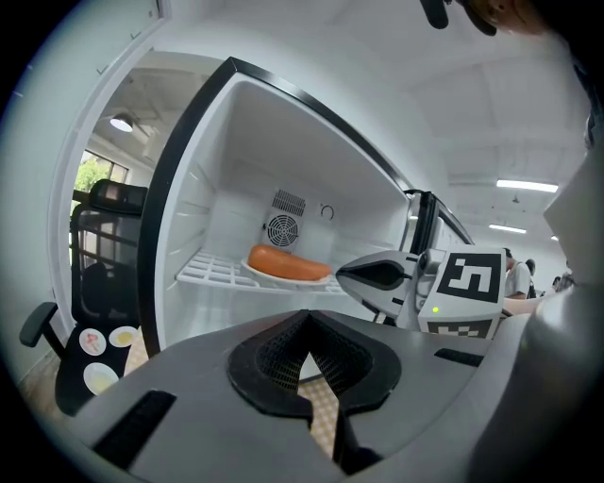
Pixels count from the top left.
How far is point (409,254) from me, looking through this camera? 166 mm
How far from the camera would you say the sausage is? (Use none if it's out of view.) 231 mm
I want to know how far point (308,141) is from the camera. 187 mm
